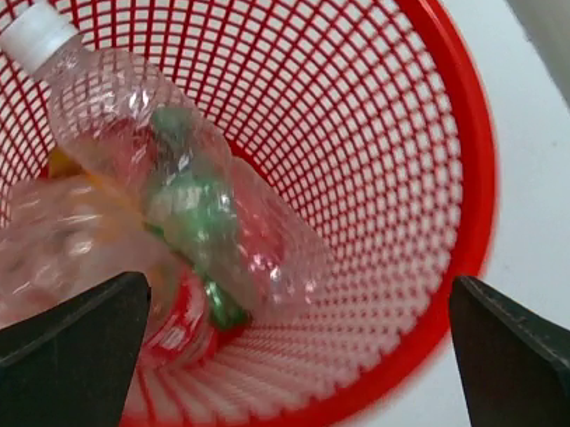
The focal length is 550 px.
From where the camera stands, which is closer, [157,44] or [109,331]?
[109,331]

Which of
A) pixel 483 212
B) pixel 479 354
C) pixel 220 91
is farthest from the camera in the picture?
pixel 220 91

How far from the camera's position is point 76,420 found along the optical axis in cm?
11.0

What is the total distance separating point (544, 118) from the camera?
0.568 m

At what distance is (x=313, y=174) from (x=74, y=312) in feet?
0.891

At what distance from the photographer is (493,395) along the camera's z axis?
110 millimetres

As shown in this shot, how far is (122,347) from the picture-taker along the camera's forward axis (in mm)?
134

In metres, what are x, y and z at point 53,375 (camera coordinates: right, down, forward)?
(-0.042, 0.030, 0.101)

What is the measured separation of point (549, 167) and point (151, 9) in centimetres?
41.5

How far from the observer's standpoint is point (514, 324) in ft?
0.335

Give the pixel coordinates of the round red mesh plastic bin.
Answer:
(362, 80)

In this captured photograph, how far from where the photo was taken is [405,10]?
303 millimetres

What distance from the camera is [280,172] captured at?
404mm

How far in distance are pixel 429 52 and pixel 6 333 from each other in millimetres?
258

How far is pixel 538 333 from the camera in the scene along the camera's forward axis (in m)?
0.097

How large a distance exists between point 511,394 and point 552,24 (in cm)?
60.7

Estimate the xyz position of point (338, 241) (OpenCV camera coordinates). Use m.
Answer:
(0.035, 0.018, 0.352)

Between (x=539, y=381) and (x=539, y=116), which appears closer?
(x=539, y=381)
